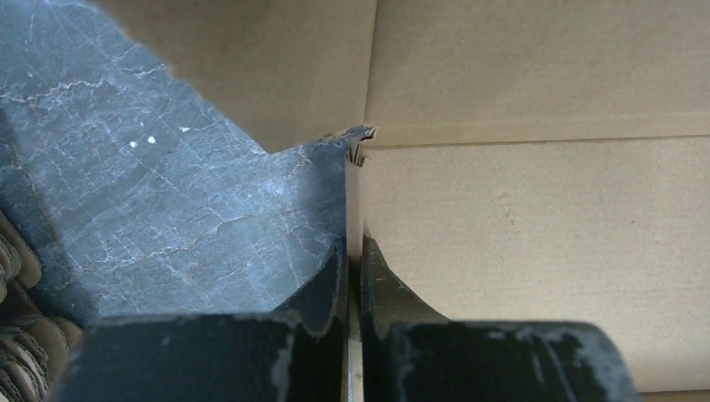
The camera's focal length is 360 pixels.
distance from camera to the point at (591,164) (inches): 5.7
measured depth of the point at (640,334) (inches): 6.6
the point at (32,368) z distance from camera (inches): 5.2
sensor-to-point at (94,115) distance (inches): 5.3
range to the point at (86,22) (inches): 4.9
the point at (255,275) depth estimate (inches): 6.1
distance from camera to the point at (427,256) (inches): 6.1
